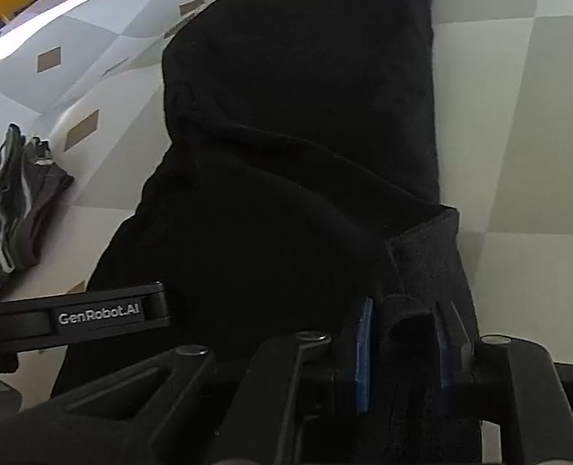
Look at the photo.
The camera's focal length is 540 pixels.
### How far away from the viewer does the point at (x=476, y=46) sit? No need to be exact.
34 centimeters

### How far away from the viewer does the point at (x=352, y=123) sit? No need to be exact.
30 centimeters

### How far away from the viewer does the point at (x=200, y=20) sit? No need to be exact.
41 centimeters

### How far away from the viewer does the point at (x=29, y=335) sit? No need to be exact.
20 centimeters

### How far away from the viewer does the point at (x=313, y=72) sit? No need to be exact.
35 centimeters

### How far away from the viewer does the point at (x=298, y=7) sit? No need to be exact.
39 centimeters

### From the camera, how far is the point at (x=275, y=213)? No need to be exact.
26 centimeters

